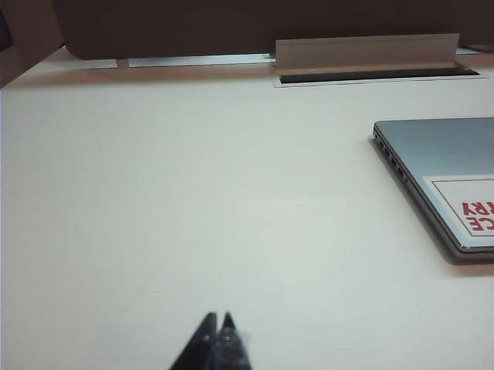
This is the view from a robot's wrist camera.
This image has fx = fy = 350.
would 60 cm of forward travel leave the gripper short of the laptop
nope

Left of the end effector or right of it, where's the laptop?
From what I can see, right.

